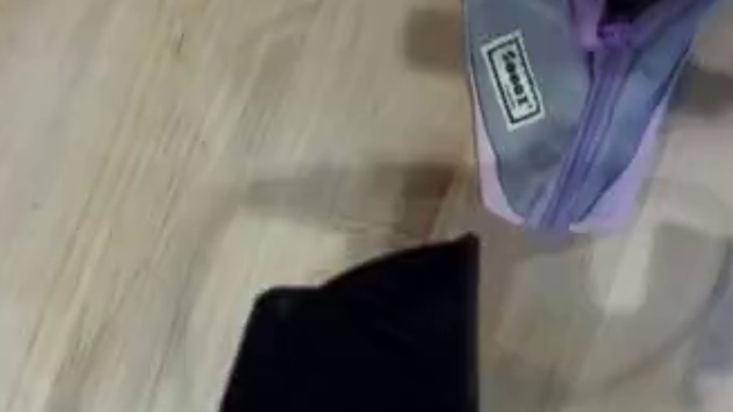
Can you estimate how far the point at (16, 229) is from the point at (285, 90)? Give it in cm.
around 14.2 cm
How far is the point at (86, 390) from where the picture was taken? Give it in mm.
around 406 mm
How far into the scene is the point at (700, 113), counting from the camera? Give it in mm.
around 382 mm
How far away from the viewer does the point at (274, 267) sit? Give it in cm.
around 40.0 cm
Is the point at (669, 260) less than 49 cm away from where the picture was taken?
yep
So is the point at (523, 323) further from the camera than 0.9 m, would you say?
nope
